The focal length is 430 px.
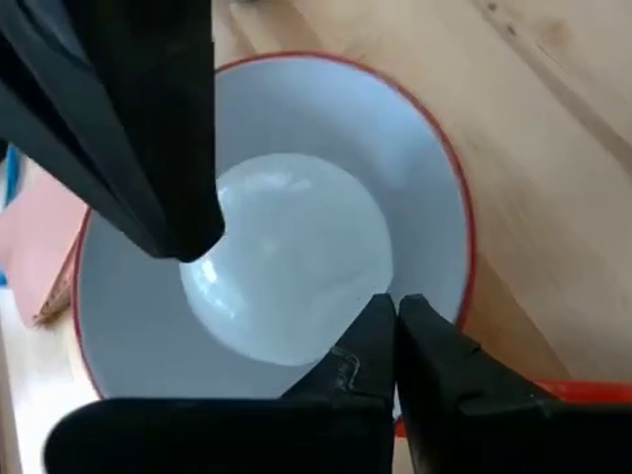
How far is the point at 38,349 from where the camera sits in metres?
0.380

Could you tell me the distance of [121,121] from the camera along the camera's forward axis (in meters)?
0.068

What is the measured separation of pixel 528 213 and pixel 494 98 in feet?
0.229

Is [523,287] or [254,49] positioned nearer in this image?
[523,287]

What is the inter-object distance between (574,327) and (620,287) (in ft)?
0.088

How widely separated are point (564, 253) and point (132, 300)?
0.616 ft

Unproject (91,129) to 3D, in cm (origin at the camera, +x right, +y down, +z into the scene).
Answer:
(-3.3, -1.6, 6.7)

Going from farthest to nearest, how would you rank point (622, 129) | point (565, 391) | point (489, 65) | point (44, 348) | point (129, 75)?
point (44, 348) → point (489, 65) → point (622, 129) → point (565, 391) → point (129, 75)

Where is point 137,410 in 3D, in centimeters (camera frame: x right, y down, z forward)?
(-1.4, 1.4, 3.6)

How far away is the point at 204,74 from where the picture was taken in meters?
0.077

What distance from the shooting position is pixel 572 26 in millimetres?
215

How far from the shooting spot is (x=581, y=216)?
0.634ft

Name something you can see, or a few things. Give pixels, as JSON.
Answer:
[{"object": "white lightbulb", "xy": [282, 258]}]

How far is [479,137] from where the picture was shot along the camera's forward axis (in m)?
0.227

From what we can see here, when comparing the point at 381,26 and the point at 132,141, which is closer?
the point at 132,141

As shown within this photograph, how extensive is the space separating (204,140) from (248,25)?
0.986 feet

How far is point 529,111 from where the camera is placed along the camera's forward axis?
0.217 metres

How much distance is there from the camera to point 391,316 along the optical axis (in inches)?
3.45
